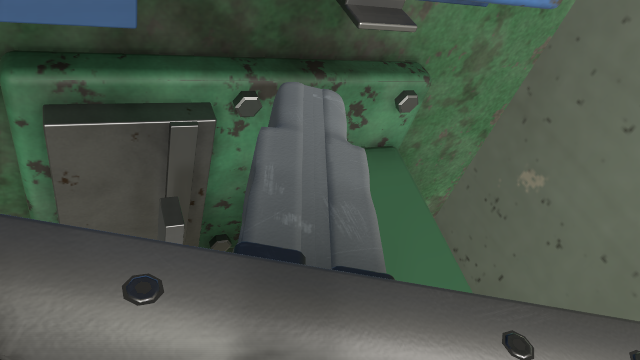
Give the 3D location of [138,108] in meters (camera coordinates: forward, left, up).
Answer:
(0.303, 0.114, 0.045)

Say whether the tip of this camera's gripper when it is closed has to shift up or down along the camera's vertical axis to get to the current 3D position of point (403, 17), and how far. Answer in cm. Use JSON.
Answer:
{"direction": "up", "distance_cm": 4.1}

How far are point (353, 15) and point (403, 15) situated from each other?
0.90 inches

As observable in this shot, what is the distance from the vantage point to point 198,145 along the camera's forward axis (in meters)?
0.325

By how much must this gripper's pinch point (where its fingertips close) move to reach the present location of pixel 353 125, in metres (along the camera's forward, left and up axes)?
(0.246, -0.032, 0.024)

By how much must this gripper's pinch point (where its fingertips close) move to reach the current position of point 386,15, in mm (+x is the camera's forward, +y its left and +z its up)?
(30, -30, 41)

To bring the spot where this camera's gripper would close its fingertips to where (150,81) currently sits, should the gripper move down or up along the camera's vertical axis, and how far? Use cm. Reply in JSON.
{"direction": "up", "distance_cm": 4.1}

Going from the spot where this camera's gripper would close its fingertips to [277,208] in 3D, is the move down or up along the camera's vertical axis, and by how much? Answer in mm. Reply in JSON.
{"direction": "down", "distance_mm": 26}

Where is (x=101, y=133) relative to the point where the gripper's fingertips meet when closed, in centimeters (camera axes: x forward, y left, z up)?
(13.9, 12.7, 0.7)

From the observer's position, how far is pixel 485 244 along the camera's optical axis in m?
0.801

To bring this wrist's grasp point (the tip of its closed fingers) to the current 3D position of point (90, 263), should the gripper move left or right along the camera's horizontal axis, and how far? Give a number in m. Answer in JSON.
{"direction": "left", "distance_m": 0.023}

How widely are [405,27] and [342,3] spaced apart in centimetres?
2.5

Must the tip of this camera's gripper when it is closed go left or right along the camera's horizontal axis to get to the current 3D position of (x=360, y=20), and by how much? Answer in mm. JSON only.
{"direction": "right", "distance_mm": 19}

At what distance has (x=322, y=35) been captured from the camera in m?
0.358

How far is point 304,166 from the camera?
4.36 inches

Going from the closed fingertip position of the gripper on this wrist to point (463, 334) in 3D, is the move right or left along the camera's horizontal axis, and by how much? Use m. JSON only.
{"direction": "right", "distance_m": 0.024}

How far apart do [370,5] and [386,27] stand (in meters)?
0.013

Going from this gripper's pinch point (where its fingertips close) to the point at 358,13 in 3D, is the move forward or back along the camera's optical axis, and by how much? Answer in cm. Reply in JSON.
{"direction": "forward", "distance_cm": 2.4}

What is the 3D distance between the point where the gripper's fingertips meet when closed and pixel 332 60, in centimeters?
23.1

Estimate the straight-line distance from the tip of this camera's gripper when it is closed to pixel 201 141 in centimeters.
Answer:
18.8
